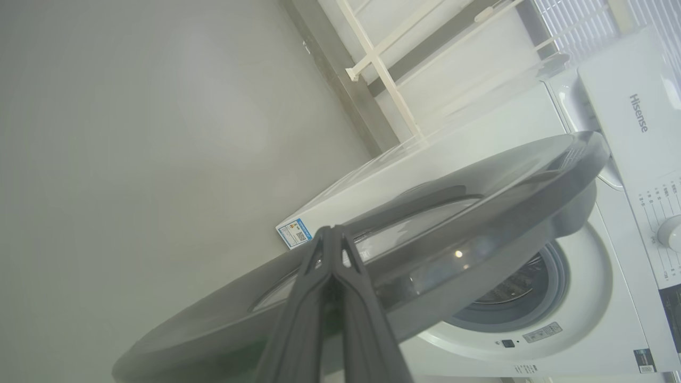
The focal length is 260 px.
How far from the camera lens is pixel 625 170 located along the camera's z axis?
0.356 meters

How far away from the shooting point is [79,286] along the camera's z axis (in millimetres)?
422

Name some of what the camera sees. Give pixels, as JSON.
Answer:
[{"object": "white rack", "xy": [374, 56]}]

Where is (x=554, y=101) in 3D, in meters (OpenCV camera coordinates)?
(0.311, -0.123, 0.360)

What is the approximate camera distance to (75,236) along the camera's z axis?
1.459 ft

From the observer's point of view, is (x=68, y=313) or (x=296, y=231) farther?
(x=296, y=231)

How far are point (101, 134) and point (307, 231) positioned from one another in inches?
19.84

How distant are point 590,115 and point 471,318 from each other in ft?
1.526

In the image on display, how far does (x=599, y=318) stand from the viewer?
45.2 centimetres

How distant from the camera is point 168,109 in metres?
0.671

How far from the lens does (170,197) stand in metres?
0.596

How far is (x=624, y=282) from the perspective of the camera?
41.1cm

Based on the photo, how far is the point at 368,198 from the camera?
547 millimetres

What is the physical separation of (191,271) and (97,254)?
17.3 centimetres

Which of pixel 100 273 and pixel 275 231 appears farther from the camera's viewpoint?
pixel 275 231

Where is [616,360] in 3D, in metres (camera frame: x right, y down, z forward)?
(0.548, 0.344, 0.467)

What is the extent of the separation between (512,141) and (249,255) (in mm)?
642

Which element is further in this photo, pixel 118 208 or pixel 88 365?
pixel 118 208
